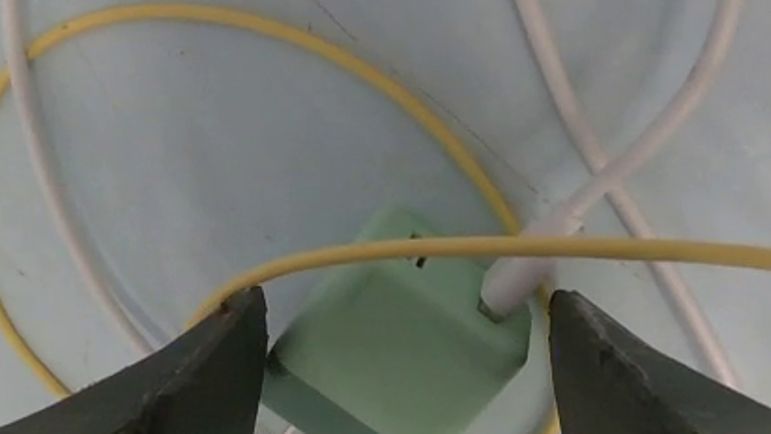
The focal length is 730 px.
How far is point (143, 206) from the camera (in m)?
0.170
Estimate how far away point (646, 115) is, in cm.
13.8
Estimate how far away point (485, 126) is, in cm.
14.5
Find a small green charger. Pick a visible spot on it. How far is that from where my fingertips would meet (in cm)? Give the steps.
Where the fingertips would meet: pixel (407, 308), depth ≈ 14.9 cm
Small green charger: pixel (392, 360), depth ≈ 14.0 cm
Ahead = object depth − fingertip depth = 14.0 − 14.9 = -0.9 cm
Right of the fingertips ≈ -0.3 cm
Down from the fingertips ≈ 0.9 cm
Distance = √(ahead² + right² + down²) = √((-0.9)² + (-0.3)² + 0.9²) = 1.3 cm
